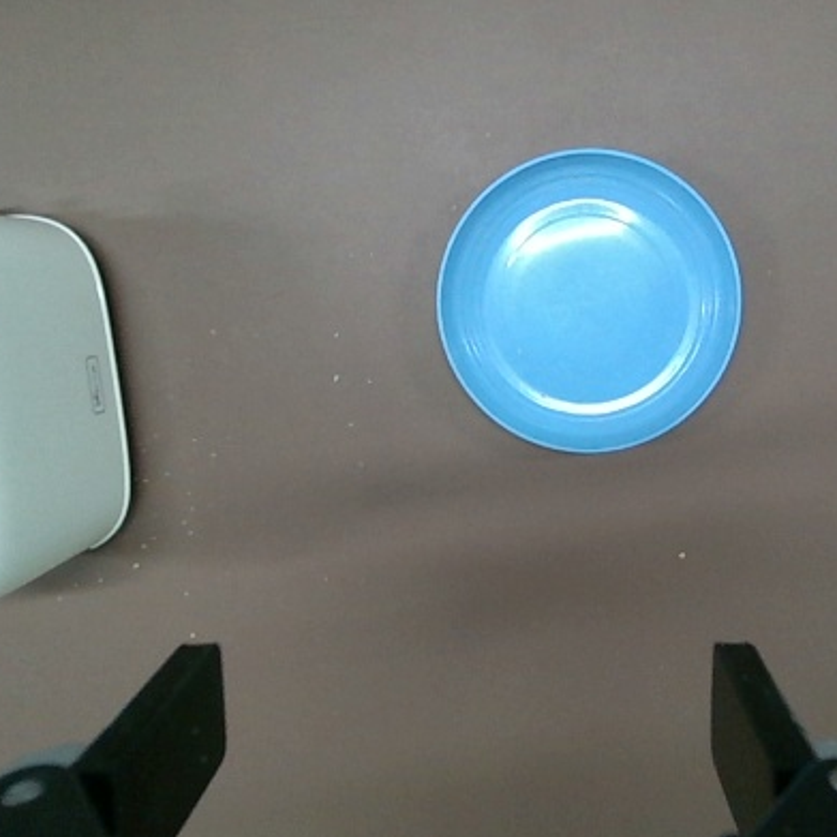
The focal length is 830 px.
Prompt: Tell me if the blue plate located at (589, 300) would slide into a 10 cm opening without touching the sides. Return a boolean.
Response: false

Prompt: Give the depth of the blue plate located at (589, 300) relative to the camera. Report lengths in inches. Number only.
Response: 22.1

